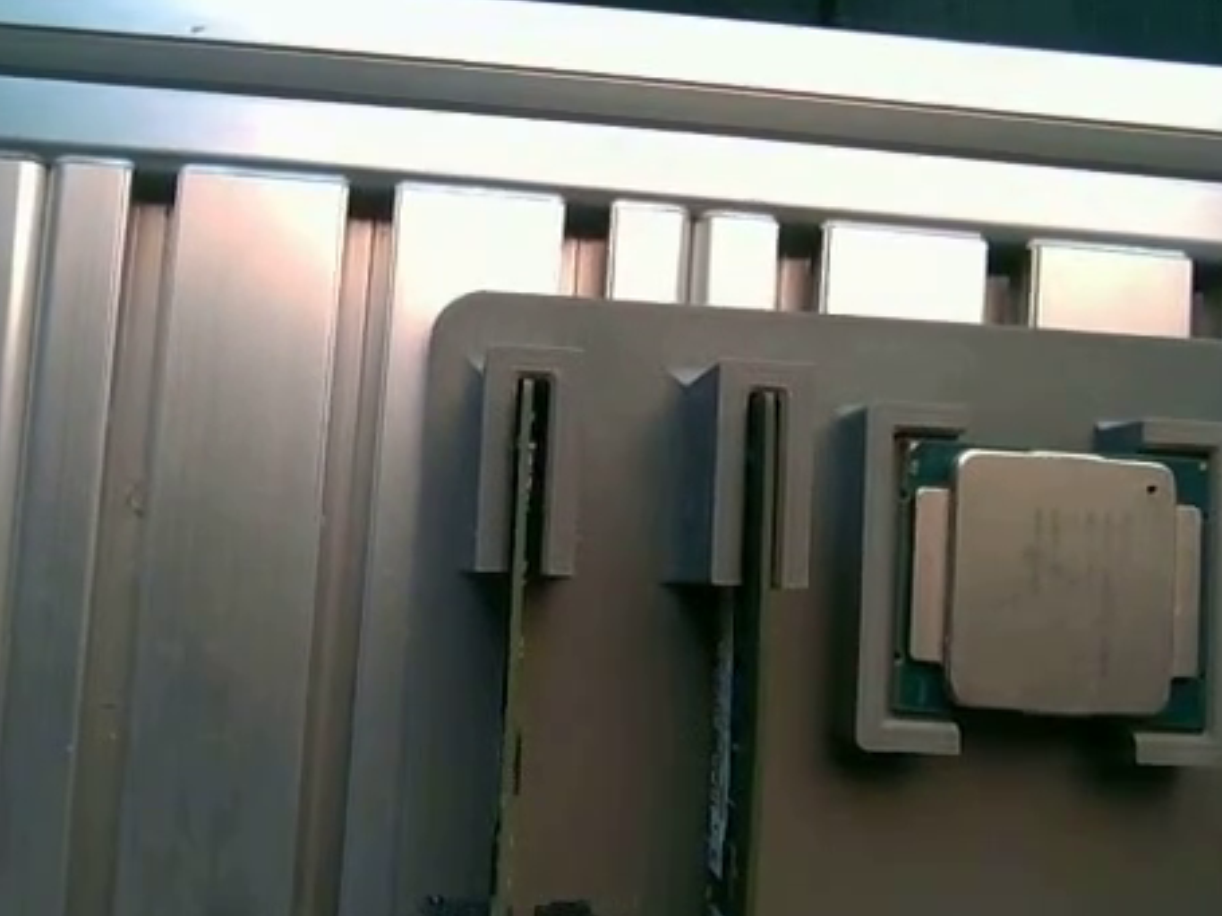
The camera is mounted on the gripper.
how wide would u say the square silver processor at <1064, 535> is
Report lengths in m. No need to be exact.
Around 0.04 meters.
What's the range from the camera to the square silver processor at <1064, 535>? Report lengths in m. No need to be exact.
Around 0.17 meters.
